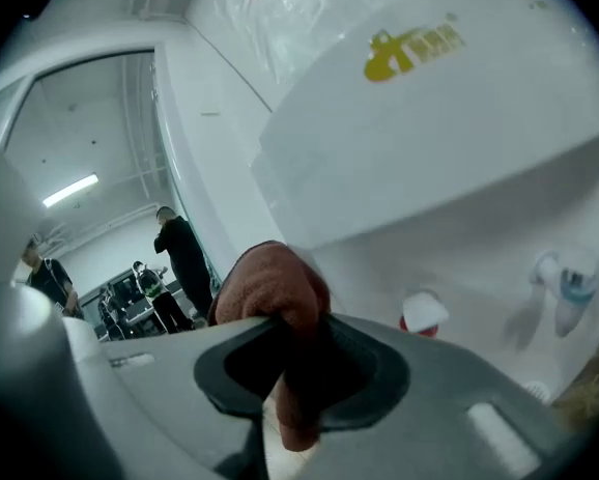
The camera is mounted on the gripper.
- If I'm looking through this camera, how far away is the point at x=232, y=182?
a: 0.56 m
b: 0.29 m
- a
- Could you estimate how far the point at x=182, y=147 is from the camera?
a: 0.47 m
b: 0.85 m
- a
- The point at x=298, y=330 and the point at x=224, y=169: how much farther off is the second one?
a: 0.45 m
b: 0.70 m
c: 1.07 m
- a
